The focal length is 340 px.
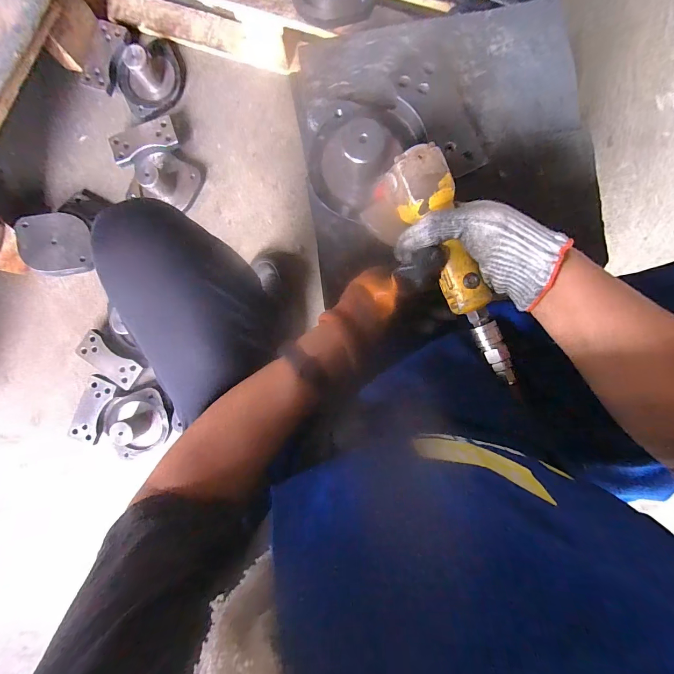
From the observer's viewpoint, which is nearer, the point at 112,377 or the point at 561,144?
the point at 561,144

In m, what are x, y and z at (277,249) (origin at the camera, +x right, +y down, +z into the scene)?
(-0.134, -0.197, 0.752)

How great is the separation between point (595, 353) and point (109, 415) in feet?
2.820

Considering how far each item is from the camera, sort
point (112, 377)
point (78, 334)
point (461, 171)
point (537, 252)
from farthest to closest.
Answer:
point (78, 334), point (112, 377), point (461, 171), point (537, 252)

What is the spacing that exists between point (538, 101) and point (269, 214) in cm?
52.8

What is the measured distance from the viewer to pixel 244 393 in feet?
0.997

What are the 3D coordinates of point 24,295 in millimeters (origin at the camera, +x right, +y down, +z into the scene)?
(-699, -93, 751)

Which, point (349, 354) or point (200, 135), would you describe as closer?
point (349, 354)

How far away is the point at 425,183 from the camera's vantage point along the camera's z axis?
311 mm

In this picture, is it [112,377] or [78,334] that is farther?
[78,334]

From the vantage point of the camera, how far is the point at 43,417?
2.518ft

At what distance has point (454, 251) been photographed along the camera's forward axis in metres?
0.310

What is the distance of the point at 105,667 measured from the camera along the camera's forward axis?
148mm

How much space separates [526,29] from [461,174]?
22.2cm

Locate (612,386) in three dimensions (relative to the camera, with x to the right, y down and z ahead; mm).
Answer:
(229, 41, 278)

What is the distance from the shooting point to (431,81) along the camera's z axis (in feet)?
1.302

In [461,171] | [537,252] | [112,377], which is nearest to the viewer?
[537,252]

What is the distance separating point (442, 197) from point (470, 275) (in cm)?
7.7

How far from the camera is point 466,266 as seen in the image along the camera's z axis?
1.026 ft

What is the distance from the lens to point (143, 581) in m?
0.190

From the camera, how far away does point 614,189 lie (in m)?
0.742

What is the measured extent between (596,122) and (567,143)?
1.521 feet

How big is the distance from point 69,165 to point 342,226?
74.2cm
